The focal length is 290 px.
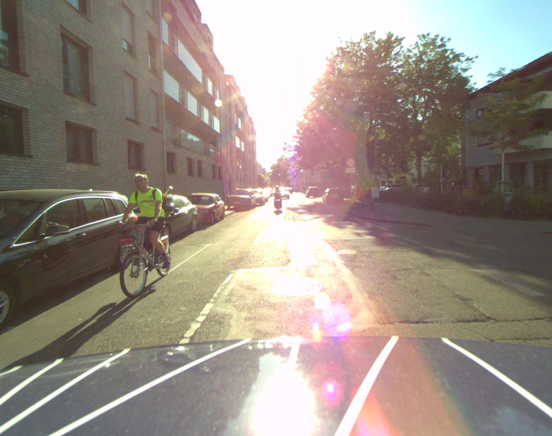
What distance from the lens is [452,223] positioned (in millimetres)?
10293

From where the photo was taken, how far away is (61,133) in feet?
29.5

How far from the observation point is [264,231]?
1126 centimetres

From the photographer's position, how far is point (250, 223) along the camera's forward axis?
14050 millimetres

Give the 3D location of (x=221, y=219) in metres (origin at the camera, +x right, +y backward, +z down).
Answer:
(-2.91, -15.88, 0.06)

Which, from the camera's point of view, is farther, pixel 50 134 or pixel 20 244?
pixel 50 134

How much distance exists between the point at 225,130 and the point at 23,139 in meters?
23.2

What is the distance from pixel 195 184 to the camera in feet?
68.3

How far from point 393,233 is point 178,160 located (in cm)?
1381

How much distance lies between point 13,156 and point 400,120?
25.1m

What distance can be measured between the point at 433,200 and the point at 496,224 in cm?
596

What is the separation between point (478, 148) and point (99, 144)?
29.6 m

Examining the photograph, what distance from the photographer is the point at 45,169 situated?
8.51m

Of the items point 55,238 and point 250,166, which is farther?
point 250,166

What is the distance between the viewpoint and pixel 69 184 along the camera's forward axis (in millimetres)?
9448

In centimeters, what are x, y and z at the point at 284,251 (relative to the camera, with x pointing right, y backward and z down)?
(26, -765, 88)

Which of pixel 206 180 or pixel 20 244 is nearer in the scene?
pixel 20 244

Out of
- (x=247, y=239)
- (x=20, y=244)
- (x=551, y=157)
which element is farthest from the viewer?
(x=551, y=157)

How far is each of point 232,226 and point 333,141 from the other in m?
18.0

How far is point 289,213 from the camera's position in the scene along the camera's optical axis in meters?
17.9

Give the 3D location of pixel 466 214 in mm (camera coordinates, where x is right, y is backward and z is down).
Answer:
(8312, -11803, -130)

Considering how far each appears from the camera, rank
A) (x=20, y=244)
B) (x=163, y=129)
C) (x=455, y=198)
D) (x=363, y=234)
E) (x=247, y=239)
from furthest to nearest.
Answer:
(x=163, y=129)
(x=455, y=198)
(x=247, y=239)
(x=363, y=234)
(x=20, y=244)

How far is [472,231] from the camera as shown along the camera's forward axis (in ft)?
28.2
